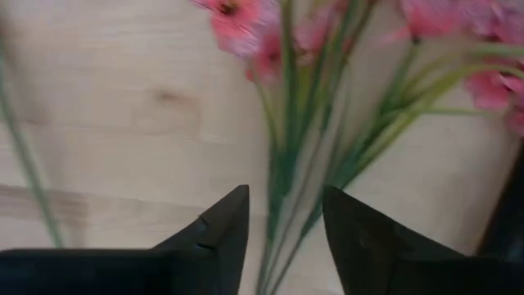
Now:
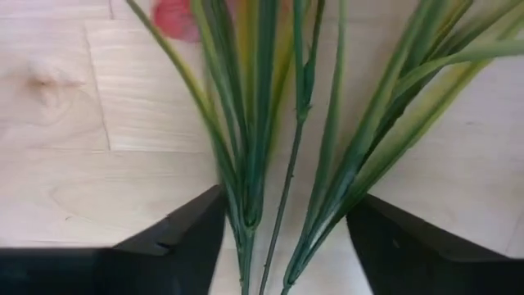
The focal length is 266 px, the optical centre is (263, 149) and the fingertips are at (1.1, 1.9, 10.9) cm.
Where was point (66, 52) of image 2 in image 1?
[189, 79]
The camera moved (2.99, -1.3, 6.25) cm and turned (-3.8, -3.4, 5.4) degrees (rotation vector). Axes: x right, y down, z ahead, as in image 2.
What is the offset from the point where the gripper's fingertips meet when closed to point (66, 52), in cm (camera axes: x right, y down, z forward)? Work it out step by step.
In image 1: (189, 79)
Lens distortion: small
Without the rotation = (189, 79) rotated by (3.8, 3.4, -5.4) degrees = (197, 68)
Disparity in x = 197 − 66 = 131 px
Pixels from centre = 197 − 263 = -66 px
Depth = (focal length × move right − pixels from centre × move ahead) / disparity = (266 × 2.99 − (-66) × 6.25) / 131 = (795.34 − (-412.5)) / 131 = 1207.84 / 131 = 9.2 cm
Right of the camera = (x − centre x) × depth / focal length = (66 − 263) × 9.2 / 266 = -6.8 cm
Down from the camera = (y − centre y) × depth / focal length = (52 − 149) × 9.2 / 266 = -3.4 cm
From the fingertips = (right, down, depth) − fingertips = (-6.8, -3.4, 9.2) − (1.1, 1.9, 10.9) = (-7.9, -5.3, -1.7) cm
Between the fingers? no
